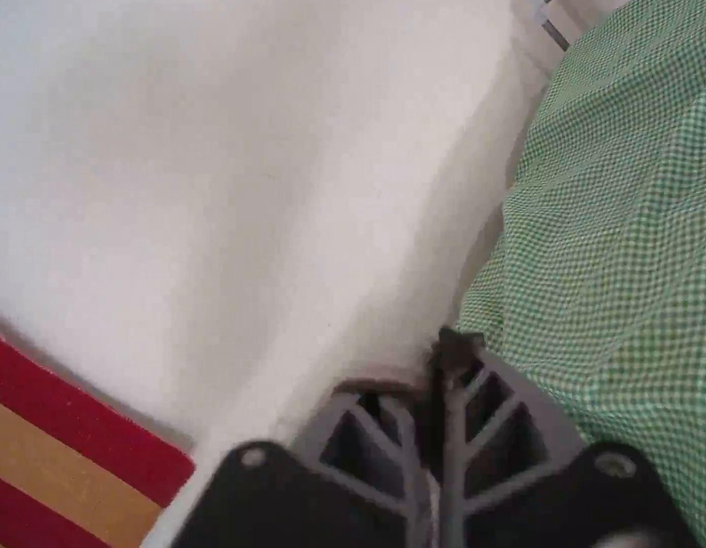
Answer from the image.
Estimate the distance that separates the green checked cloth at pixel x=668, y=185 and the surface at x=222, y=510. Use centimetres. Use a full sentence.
The vector from the green checked cloth at pixel x=668, y=185 to the surface at x=222, y=510 has a length of 37.0 centimetres.
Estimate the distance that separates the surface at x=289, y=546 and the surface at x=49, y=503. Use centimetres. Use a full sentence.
The vector from the surface at x=289, y=546 to the surface at x=49, y=503 has a length of 41.8 centimetres.
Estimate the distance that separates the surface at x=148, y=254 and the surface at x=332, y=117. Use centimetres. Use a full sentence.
The vector from the surface at x=148, y=254 to the surface at x=332, y=117 has a length of 23.1 centimetres.
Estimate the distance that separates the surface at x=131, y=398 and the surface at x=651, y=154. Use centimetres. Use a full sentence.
The vector from the surface at x=131, y=398 to the surface at x=651, y=154 has a length of 48.5 centimetres.
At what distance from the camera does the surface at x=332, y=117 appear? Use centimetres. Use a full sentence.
Seen from the camera, the surface at x=332, y=117 lies at a depth of 52.5 centimetres.
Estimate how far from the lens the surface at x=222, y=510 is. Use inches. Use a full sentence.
The estimated depth of the surface at x=222, y=510 from the camera is 3.0 inches.
